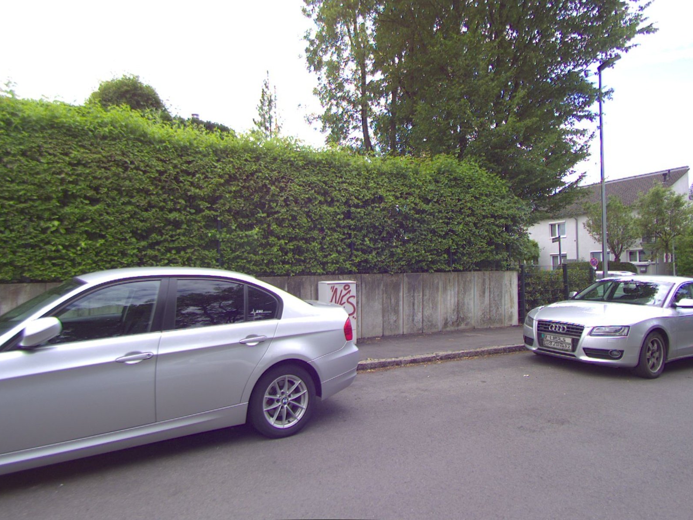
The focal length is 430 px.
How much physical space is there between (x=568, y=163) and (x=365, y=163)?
23.6ft

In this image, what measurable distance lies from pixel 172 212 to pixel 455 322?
617cm

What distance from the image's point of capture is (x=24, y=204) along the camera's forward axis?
5342 mm

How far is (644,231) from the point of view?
66.9 ft

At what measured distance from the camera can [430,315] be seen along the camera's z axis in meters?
9.02

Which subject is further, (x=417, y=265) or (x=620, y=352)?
(x=417, y=265)

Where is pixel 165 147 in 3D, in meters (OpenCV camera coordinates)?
(-2.83, -1.68, 6.57)

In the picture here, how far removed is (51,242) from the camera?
581 cm

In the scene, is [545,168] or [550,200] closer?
[545,168]

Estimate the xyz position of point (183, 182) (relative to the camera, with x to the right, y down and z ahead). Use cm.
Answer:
(-257, -118, 664)

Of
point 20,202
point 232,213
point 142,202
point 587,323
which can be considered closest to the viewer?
point 20,202

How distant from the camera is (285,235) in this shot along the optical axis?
7791 mm

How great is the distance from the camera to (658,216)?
2006cm

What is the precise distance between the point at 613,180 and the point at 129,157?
4533cm

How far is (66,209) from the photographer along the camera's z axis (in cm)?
561

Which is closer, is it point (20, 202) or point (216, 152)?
point (20, 202)

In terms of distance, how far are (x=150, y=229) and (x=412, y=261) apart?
5186mm

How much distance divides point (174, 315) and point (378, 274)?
177 inches

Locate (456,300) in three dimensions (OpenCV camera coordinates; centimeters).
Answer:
(240, 85, 941)

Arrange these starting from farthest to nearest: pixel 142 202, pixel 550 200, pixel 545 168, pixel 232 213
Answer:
1. pixel 550 200
2. pixel 545 168
3. pixel 232 213
4. pixel 142 202

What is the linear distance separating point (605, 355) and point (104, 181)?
24.2 feet

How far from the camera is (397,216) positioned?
866 centimetres

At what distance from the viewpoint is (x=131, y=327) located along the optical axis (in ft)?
13.4
